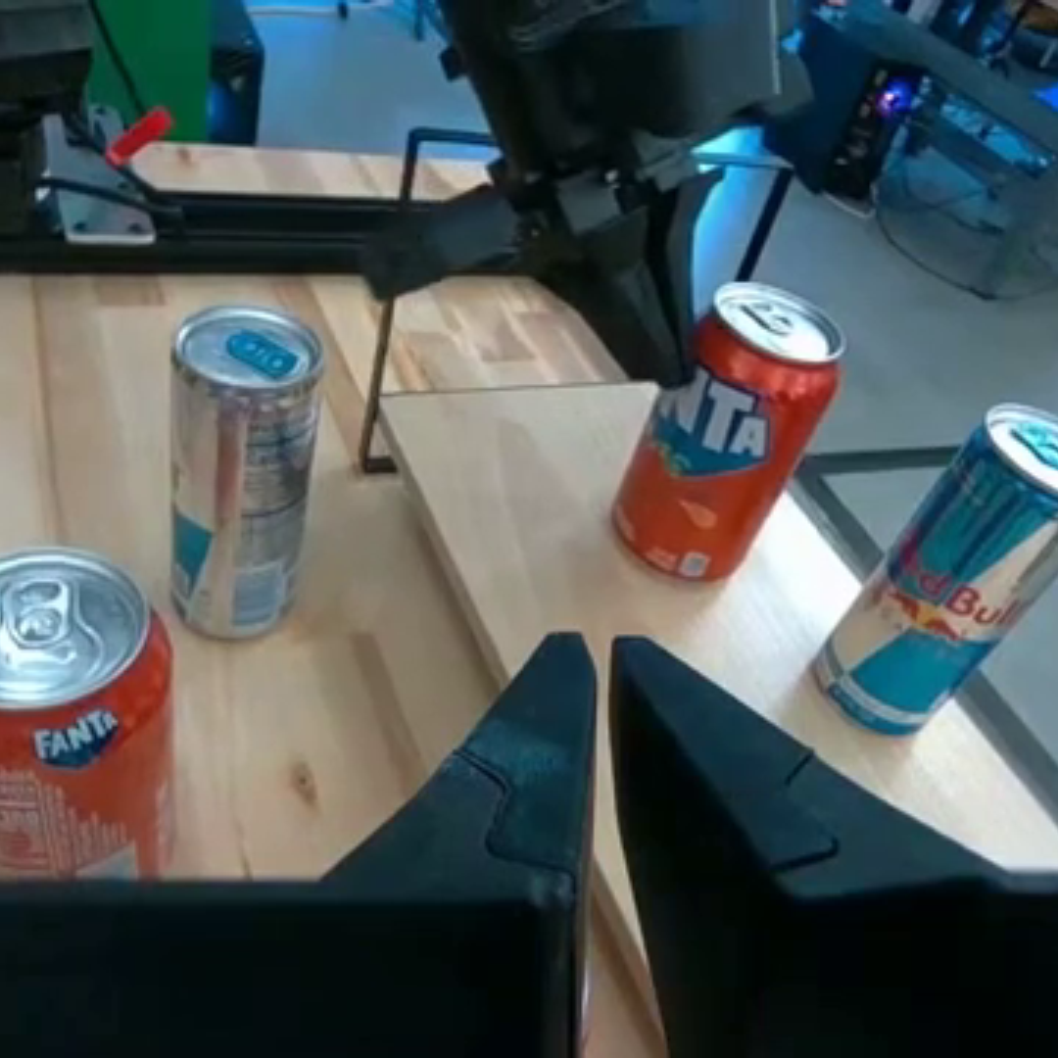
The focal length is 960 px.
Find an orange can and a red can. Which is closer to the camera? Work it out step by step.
Orange can: pixel (42, 718), depth ≈ 23.4 cm
Red can: pixel (733, 424), depth ≈ 38.0 cm
Comparison: 23.4 < 38.0
Closer: orange can
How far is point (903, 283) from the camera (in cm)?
311.9
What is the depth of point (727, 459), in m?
0.39
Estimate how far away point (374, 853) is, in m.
0.06
